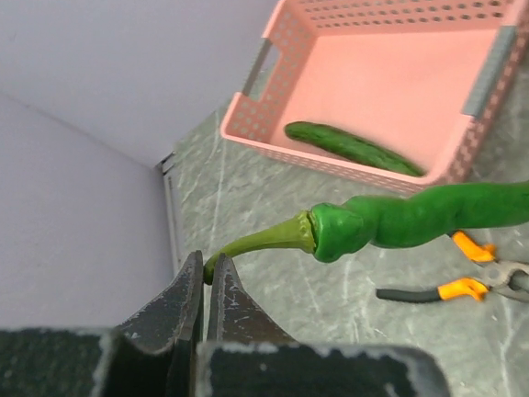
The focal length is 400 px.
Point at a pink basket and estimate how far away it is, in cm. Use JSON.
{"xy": [393, 71], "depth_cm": 46.9}
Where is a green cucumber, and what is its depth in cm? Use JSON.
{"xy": [336, 141], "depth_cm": 45.3}
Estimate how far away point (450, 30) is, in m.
0.431
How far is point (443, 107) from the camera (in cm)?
41.4
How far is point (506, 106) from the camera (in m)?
0.375
